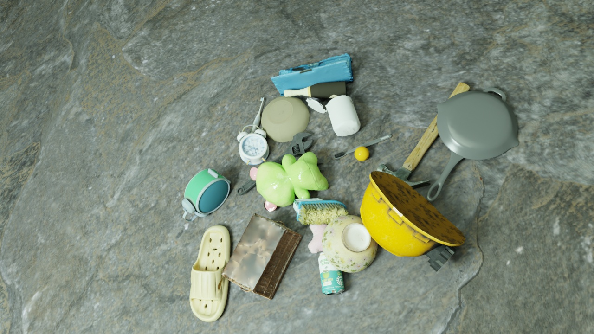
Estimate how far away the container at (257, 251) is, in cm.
110.0
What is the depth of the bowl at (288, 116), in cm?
127.7
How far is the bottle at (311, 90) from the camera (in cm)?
125.8
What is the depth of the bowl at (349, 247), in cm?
103.5
